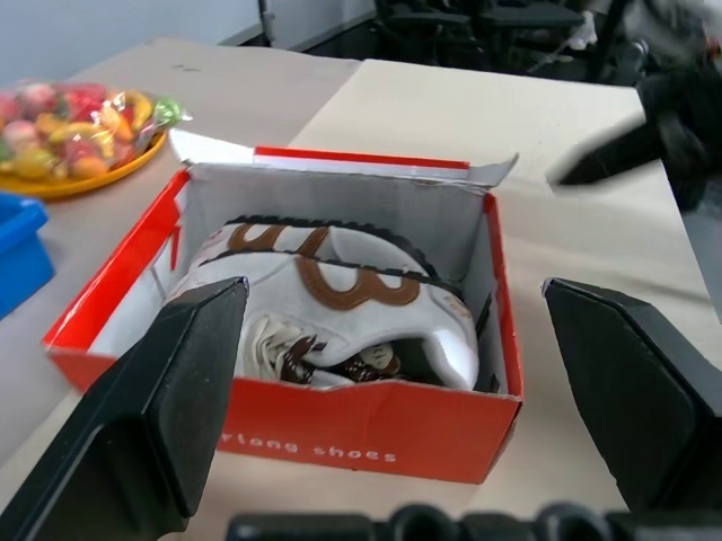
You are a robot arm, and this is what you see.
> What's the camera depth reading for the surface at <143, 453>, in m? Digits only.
0.061
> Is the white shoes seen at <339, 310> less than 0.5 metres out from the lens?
yes
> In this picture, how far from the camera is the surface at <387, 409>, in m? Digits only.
0.180
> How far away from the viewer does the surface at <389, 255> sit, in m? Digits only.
0.244
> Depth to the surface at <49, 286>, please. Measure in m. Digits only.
0.322
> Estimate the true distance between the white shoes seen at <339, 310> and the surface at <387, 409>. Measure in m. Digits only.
0.050
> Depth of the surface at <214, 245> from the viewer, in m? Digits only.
0.264
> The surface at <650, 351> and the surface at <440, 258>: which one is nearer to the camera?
surface at <650, 351>
